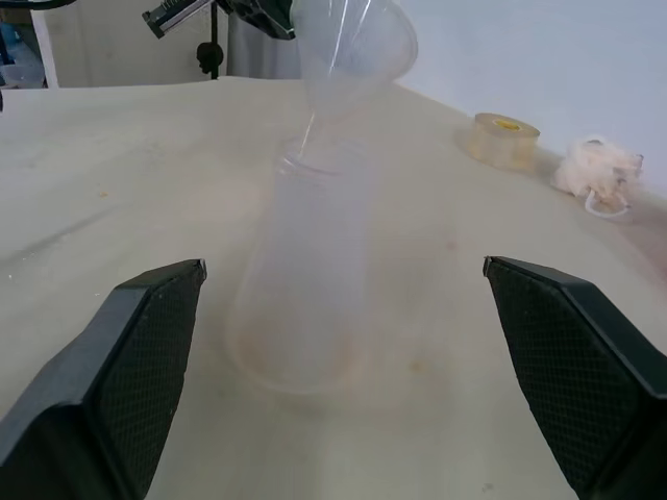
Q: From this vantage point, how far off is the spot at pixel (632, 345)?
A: About 6.2 cm from the camera.
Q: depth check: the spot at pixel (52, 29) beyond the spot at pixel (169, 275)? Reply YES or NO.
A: YES
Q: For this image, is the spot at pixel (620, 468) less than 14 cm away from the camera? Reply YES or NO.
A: YES
